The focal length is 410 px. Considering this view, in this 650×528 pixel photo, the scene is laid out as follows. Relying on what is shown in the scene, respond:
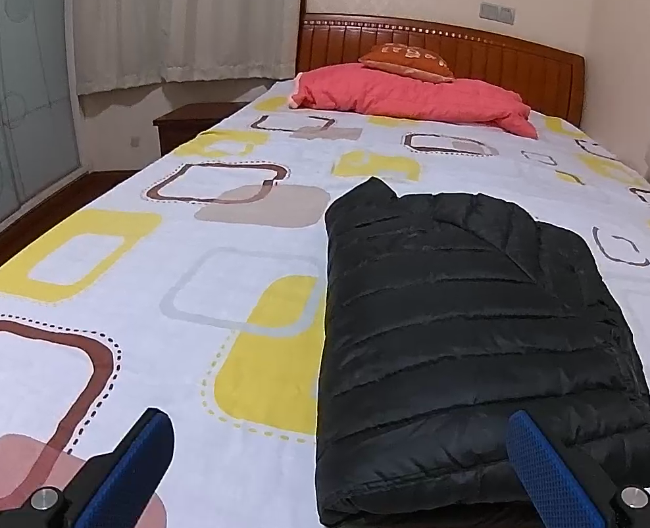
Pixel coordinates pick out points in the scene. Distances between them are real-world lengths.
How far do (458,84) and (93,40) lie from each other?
1.934 meters

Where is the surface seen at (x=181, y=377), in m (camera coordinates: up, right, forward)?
(-0.099, -0.129, 0.334)

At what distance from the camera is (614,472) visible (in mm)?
172

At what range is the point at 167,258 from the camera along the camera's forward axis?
49.9cm

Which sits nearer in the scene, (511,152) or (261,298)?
(261,298)

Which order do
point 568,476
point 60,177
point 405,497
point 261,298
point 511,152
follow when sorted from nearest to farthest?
point 568,476 < point 405,497 < point 261,298 < point 511,152 < point 60,177

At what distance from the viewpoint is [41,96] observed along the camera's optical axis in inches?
69.81

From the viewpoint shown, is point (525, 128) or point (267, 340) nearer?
point (267, 340)

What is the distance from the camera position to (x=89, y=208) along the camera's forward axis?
0.641 meters

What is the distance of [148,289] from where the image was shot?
439mm

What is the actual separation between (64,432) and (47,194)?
7.768 feet

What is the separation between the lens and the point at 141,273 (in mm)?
468

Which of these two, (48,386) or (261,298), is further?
(261,298)

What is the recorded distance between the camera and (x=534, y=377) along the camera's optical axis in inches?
8.81

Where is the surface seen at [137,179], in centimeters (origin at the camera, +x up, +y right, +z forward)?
(18.0, -38.6, 76.0)

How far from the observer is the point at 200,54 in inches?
68.16

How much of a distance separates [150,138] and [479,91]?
1.764 metres

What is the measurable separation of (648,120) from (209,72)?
6.185 feet

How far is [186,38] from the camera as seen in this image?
168.5 centimetres

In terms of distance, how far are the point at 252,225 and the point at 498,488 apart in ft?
1.562

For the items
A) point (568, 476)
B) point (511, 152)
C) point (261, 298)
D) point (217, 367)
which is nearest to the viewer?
point (568, 476)

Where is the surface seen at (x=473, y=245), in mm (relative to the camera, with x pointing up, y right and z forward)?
(18, 134, 349)

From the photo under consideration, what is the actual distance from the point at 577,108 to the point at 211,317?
193.6 centimetres
